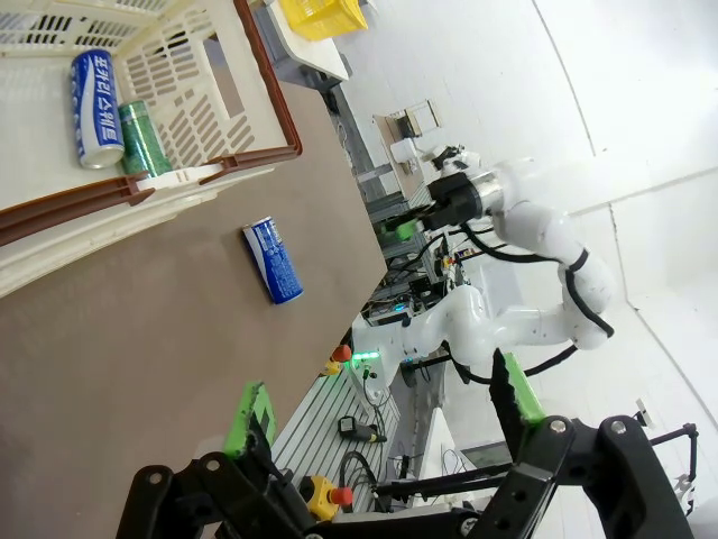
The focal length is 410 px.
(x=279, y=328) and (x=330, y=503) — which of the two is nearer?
(x=279, y=328)

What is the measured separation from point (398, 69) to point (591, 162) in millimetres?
2308

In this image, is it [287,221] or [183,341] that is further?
[287,221]

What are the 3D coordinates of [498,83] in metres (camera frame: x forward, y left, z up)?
(3.727, -1.434, 2.001)

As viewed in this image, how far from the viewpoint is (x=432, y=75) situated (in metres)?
3.909

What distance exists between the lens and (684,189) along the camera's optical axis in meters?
3.454

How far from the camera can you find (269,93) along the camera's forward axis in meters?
0.387

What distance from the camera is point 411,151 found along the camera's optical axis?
2.661 meters

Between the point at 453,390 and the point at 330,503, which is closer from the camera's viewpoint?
the point at 330,503

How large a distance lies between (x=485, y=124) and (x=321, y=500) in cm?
407.1

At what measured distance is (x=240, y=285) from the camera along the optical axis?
0.586 meters

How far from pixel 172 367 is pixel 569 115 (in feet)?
14.362

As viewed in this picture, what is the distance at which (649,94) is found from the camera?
10.573 feet

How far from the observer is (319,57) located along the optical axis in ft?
4.252

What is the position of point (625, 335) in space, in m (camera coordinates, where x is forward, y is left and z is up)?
(3.675, -2.834, -0.627)

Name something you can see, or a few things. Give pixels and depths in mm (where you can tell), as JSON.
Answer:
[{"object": "yellow mesh basket", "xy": [323, 17]}, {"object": "green can", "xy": [145, 138], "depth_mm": 399}, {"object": "loose blue can", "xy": [273, 258], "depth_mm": 615}]

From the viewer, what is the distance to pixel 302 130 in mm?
954

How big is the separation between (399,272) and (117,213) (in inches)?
114.29
